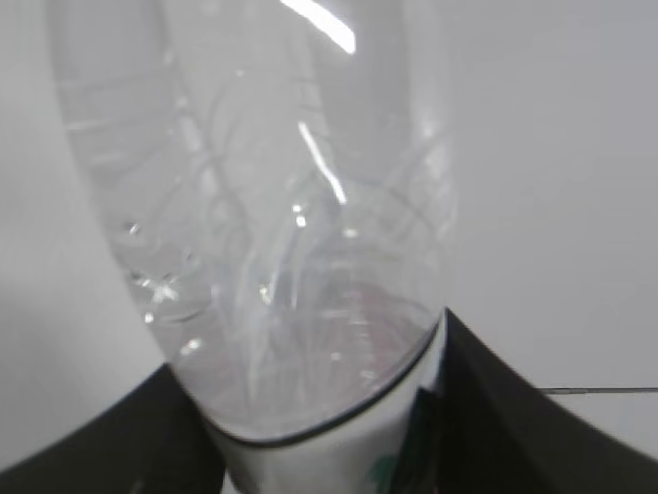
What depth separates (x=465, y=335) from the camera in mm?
102

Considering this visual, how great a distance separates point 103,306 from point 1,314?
2.80 inches

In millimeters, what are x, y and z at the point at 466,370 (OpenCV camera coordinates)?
(23, 21, 89)

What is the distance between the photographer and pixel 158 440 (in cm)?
7.1

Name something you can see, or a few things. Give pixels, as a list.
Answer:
- bottle [269, 237]

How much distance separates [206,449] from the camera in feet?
0.31

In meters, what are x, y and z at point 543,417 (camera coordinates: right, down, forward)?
(0.031, 0.024, 0.075)

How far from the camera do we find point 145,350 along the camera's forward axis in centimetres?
34.1

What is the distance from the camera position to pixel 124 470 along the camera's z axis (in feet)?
0.21

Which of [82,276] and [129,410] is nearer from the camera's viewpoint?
[129,410]

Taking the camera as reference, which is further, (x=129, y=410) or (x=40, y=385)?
(x=40, y=385)

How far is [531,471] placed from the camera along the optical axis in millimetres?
62

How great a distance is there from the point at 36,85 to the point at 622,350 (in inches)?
13.72

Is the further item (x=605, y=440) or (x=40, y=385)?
(x=40, y=385)

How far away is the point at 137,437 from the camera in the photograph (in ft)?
0.24

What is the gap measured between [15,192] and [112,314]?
9.6cm

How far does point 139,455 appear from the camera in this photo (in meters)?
0.07

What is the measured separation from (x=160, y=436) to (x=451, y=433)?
0.05m
